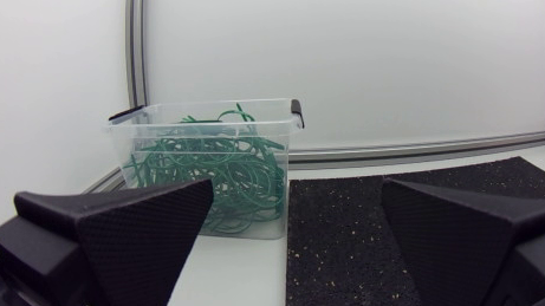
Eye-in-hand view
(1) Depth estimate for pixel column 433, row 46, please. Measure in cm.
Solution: 53.1 cm.
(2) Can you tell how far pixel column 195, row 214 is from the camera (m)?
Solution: Approximately 0.096 m.
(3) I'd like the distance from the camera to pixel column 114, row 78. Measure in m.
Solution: Its depth is about 0.518 m.
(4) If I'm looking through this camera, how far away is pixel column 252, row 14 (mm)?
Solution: The depth is 544 mm.
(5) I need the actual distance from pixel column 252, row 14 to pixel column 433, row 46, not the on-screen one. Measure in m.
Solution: Roughly 0.446 m in a straight line.
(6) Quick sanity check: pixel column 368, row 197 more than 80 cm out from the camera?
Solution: no
